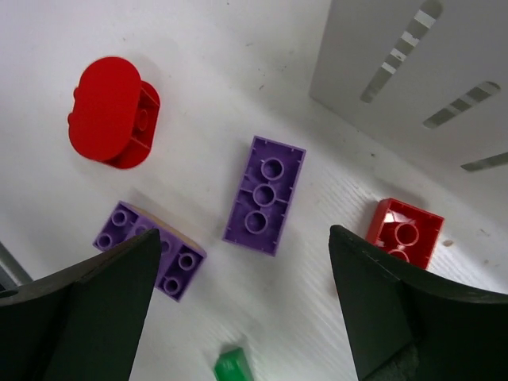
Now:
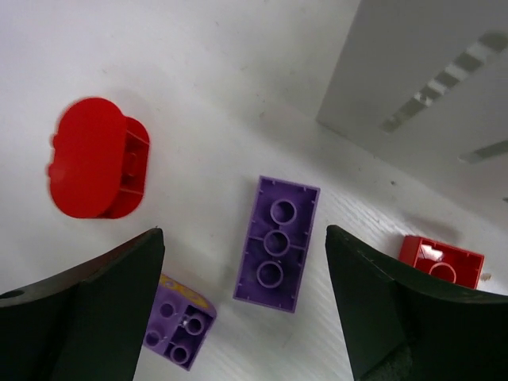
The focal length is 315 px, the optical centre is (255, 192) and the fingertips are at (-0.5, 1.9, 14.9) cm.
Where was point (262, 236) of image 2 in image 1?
[252, 189]
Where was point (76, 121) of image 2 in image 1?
[97, 77]
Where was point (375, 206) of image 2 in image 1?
[356, 175]
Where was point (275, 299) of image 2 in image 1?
[258, 243]
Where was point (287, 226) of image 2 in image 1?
[275, 181]
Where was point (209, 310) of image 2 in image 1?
[201, 252]
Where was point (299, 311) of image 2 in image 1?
[279, 255]
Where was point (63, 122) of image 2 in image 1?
[85, 77]
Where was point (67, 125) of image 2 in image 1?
[88, 79]
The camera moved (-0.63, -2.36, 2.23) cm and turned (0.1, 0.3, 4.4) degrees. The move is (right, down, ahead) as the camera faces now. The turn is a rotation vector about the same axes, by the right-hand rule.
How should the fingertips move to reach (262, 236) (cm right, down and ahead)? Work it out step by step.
Same point in image 1: (252, 189)
Lens distortion: small
With the camera's turn undone = (252, 189) rotated by (-0.1, -0.3, -4.4) degrees = (250, 190)
Shift in y = 190 - 236 = -46 px
Pixels from centre = 190 - 192 = -2 px
Depth = (focal length * move down - pixels from centre * move ahead) / shift = (315 * (-2.36) - (-2) * 2.23) / (-46) = (-743.4 - (-4.46)) / (-46) = -738.94 / (-46) = 16.1 cm
Right of the camera = (x - centre x) * depth / focal length = (262 - 255) * 16.1 / 315 = 0.4 cm
Down from the camera = (y - centre y) * depth / focal length = (236 - 192) * 16.1 / 315 = 2.2 cm
From the fingertips = (right, down, depth) - fingertips = (0.4, 2.2, 16.1) - (-0.5, 1.9, 14.9) = (0.9, 0.3, 1.2) cm
Is that point where the fingertips would close? maybe
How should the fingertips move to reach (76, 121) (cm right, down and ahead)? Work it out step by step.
Same point in image 1: (97, 77)
Lens distortion: small
With the camera's turn undone = (97, 77) rotated by (-0.1, -0.3, -4.4) degrees = (87, 90)
Shift in y = 90 - 121 = -31 px
Pixels from centre = 90 - 192 = -102 px
Depth = (focal length * move down - pixels from centre * move ahead) / shift = (315 * (-2.36) - (-102) * 2.23) / (-31) = (-743.4 - (-227.46)) / (-31) = -515.94 / (-31) = 16.6 cm
Right of the camera ~ -9.6 cm
Down from the camera ~ -3.8 cm
From the fingertips = (right, down, depth) - fingertips = (-9.6, -3.8, 16.6) - (-0.5, 1.9, 14.9) = (-9.1, -5.7, 1.7) cm
Is that point where the fingertips would close? no
